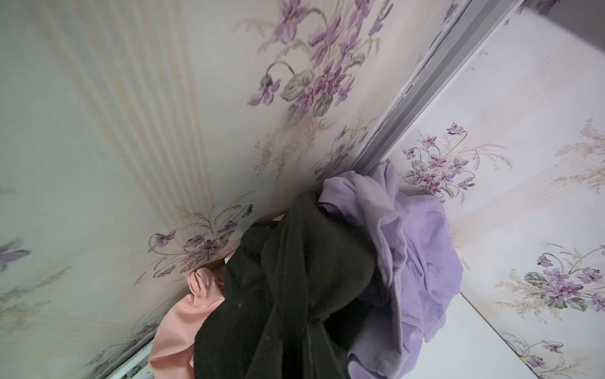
How far apart are pixel (112, 238) and pixel (381, 153) in real space, point to point in cm?
Approximately 37.9 cm.

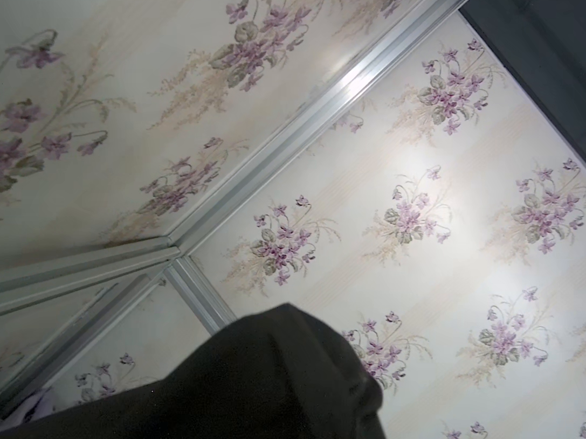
How far apart are pixel (336, 147) and pixel (449, 292) in real space, point to point in cm?
Approximately 28.7 cm.

